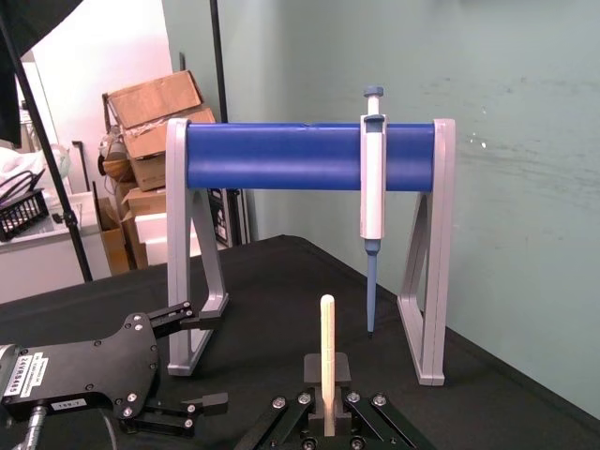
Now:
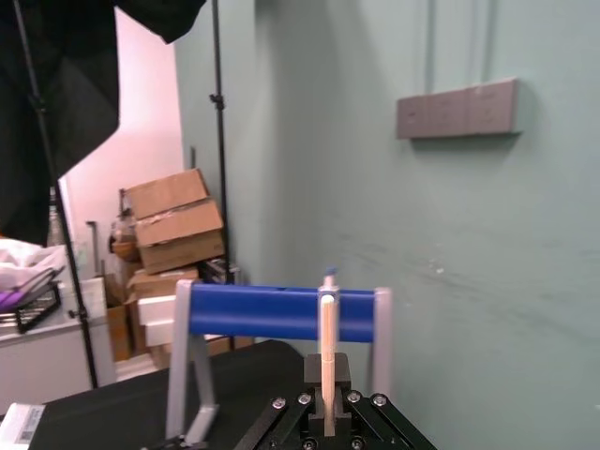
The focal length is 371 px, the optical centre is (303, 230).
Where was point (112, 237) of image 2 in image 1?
[102, 155]
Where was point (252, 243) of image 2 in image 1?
hidden
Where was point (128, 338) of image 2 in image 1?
[130, 263]
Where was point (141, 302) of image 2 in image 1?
[137, 219]
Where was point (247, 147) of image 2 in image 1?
[244, 38]
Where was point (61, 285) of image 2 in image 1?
[45, 194]
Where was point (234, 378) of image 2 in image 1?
[245, 270]
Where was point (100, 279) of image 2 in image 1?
[90, 194]
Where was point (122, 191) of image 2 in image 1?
[105, 97]
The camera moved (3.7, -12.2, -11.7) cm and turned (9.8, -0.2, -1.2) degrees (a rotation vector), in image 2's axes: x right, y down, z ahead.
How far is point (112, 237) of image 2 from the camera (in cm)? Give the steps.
In image 1: (102, 155)
Lens distortion: small
Corrected for the turn = (102, 155) rotated by (-9.8, 0.2, 1.2) degrees = (109, 215)
Parallax in y = 215 - 237 = -22 px
Pixels from centre = 215 - 230 = -15 px
Depth = (focal length * move down - pixels from centre * move ahead) / parallax = (371 * (-12.2) - (-15) * (-11.7)) / (-22) = (-4526.2 - 175.5) / (-22) = -4701.7 / (-22) = 213.7 cm
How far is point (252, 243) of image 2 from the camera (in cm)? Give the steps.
In image 1: hidden, so can't triangulate
Depth ≈ 167.5 cm
